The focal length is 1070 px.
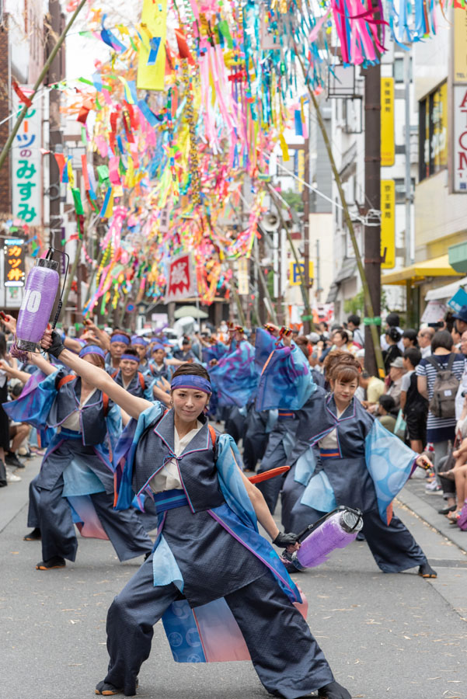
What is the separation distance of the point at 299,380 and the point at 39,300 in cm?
401

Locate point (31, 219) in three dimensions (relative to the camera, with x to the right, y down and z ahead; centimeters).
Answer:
(-515, -332, 2733)

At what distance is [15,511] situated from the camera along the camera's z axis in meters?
11.0

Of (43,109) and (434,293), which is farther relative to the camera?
(43,109)

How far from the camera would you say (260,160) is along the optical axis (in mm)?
21078

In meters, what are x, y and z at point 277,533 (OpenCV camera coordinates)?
(0.20, 0.83, 4.82)

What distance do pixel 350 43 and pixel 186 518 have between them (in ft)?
18.2

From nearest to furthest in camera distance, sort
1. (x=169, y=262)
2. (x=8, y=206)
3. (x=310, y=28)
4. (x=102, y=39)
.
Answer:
(x=310, y=28) → (x=102, y=39) → (x=169, y=262) → (x=8, y=206)

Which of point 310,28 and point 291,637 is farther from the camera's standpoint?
point 310,28

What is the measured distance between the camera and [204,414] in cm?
525

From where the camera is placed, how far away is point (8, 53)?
98.9 feet

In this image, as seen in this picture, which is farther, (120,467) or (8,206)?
(8,206)

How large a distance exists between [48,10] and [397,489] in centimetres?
1297

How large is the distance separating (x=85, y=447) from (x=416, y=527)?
133 inches

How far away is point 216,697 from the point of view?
195 inches

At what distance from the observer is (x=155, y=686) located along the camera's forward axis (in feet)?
16.8

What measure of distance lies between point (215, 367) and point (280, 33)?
5208mm

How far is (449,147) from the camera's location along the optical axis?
591 inches

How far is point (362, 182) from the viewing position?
3675 centimetres

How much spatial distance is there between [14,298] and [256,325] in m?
22.8

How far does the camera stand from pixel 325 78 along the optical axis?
57.0 feet

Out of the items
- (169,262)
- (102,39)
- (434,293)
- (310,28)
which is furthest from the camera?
(169,262)

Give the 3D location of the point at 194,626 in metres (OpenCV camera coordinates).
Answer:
(-0.18, 1.28, 4.94)
